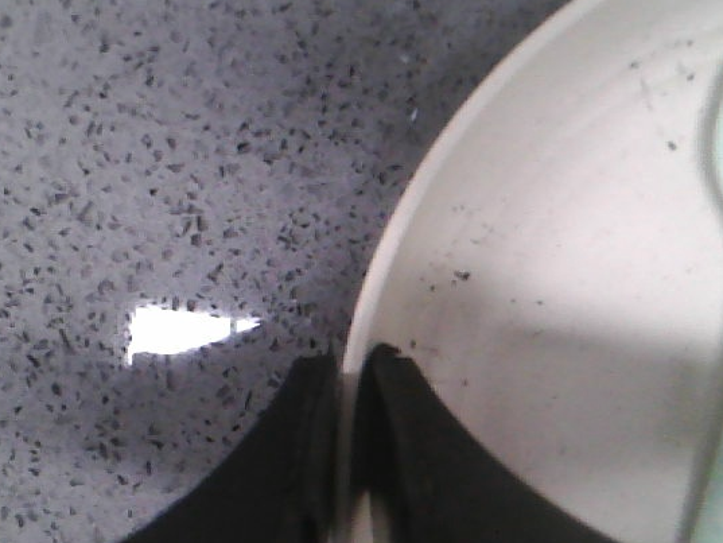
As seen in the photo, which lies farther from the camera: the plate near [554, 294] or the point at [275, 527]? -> That's the plate near [554, 294].
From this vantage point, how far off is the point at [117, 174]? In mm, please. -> The camera is 138 millimetres from the point at [117, 174].
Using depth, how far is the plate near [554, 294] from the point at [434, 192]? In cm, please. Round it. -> About 3 centimetres apart.
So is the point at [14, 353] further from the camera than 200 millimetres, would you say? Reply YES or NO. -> NO
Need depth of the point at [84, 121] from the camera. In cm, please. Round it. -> Roughly 14 centimetres from the viewpoint.
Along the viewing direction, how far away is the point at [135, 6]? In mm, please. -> Somewhere near 136 millimetres.
